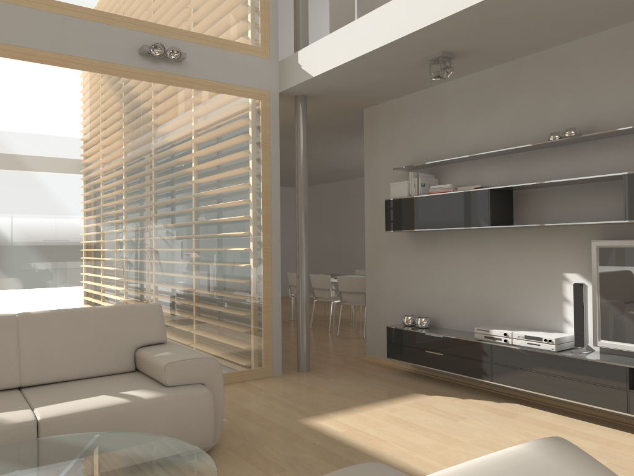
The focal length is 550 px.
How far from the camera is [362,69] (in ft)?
15.1

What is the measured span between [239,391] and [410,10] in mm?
3274

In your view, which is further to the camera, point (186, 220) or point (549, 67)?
point (186, 220)

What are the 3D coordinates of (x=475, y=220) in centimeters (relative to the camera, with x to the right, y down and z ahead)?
(126, -14, 436)

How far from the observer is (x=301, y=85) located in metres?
5.06

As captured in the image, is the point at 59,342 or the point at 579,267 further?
the point at 579,267

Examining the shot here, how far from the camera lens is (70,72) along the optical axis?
13.8 feet

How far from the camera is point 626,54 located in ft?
12.2

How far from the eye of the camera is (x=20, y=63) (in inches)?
158

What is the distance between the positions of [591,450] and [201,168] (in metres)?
3.58

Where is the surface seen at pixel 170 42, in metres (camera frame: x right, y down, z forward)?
(-1.24, -1.66, 4.66)

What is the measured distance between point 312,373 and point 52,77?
3379 mm

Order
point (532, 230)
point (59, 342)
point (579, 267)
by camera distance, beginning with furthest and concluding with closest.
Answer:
point (532, 230) → point (579, 267) → point (59, 342)

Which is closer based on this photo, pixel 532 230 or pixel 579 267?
pixel 579 267

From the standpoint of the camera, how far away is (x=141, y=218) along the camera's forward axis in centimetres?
449

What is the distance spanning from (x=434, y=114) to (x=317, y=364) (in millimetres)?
2742

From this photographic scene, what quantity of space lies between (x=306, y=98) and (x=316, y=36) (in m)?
4.29

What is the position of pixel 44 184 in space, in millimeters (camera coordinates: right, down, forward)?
(-2027, -398, 4081)

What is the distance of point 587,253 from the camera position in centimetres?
393

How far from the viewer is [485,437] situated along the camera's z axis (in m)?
3.47

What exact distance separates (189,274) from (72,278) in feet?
3.07

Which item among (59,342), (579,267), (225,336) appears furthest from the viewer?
(225,336)

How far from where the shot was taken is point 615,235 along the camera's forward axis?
3.77 metres
